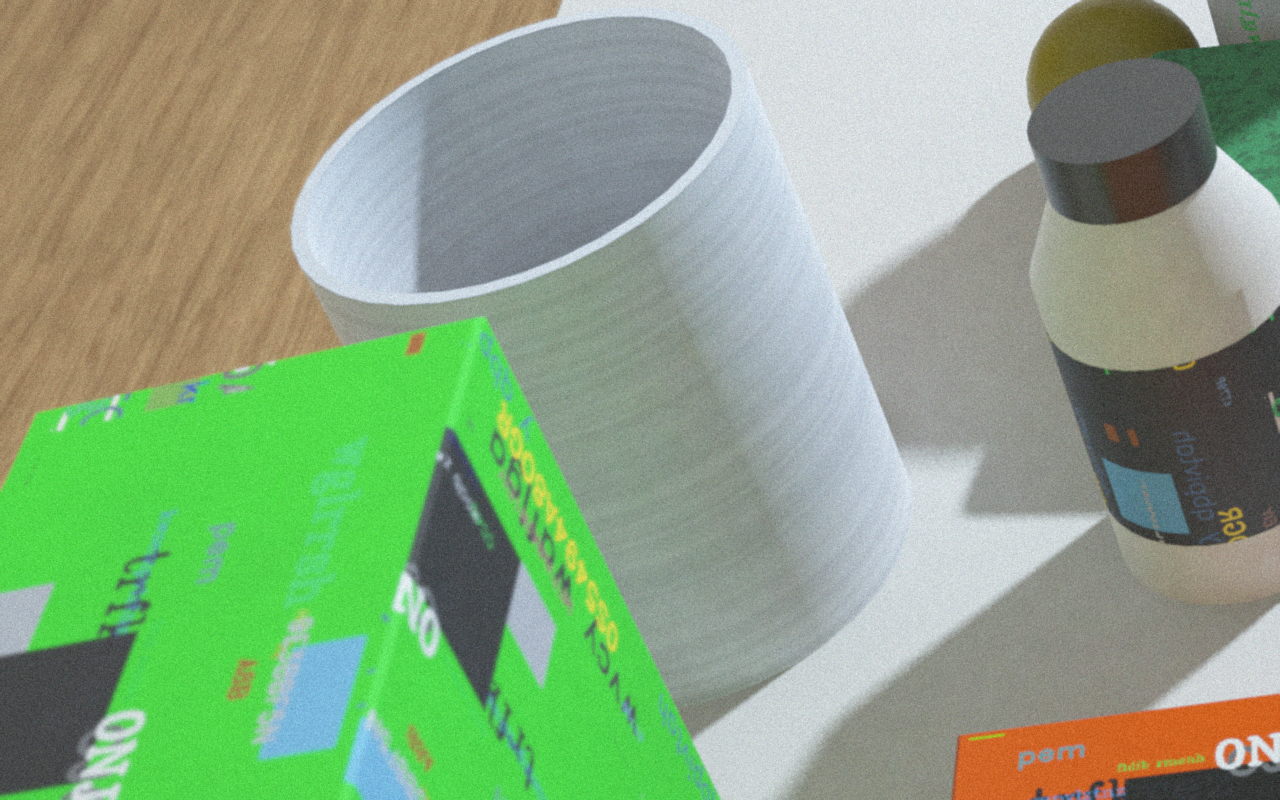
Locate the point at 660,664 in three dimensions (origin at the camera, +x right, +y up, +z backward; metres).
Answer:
(0.004, -0.051, -0.535)

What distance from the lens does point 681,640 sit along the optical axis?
531 millimetres

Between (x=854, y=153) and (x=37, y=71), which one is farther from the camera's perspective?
(x=37, y=71)

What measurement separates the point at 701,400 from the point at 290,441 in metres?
0.18

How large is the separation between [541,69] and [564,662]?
0.24 m

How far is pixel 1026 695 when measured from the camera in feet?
1.68

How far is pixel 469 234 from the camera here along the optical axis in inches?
22.44

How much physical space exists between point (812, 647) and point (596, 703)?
19.4cm

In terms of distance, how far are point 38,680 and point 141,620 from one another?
1.3 centimetres

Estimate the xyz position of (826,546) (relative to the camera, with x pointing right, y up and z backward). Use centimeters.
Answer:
(3.6, -2.8, -53.3)

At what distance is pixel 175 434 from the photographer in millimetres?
342

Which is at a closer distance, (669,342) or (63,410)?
(63,410)

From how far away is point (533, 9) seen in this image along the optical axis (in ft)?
8.04

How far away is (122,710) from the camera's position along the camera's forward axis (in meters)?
0.30

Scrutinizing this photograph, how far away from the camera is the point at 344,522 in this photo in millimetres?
315

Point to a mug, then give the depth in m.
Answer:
[638,328], 0.491 m

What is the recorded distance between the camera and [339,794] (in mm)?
279
